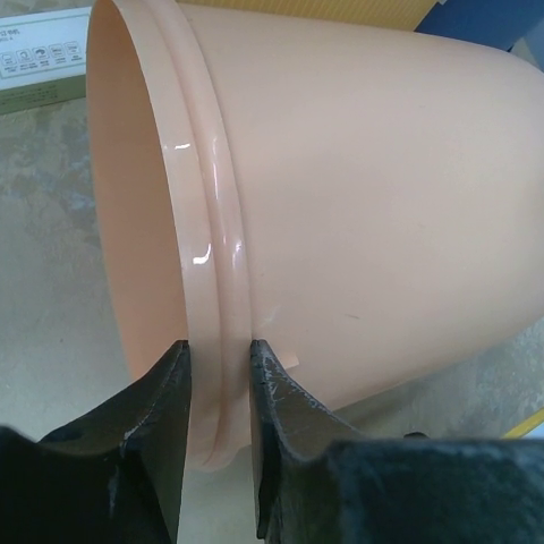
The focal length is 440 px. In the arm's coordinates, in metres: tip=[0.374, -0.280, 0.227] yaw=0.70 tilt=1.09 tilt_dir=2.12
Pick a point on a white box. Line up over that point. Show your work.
White box: at (25, 57)
Going straight down, the gripper lands at: (221, 350)
Error right in the picture: about -0.113 m
Error up in the picture: about 0.225 m
Picture right, in the arm's axes = (cos(yaw), sin(yaw)) = (cos(0.70), sin(0.70)) = (0.765, 0.644)
Picture up, in the arm's axes = (-sin(yaw), cos(yaw)) = (-0.644, 0.765)
Move = error right * picture right + error up * picture up = -0.113 * (0.765, 0.644) + 0.225 * (-0.644, 0.765) = (-0.231, 0.099) m
Target = tip + move = (0.374, -0.280) + (-0.231, 0.099) = (0.143, -0.181) m
Length of the move = sqrt((-0.231)^2 + 0.099^2) = 0.251 m
Already lined up (within 0.02 m)? 0.251 >= 0.02, so no
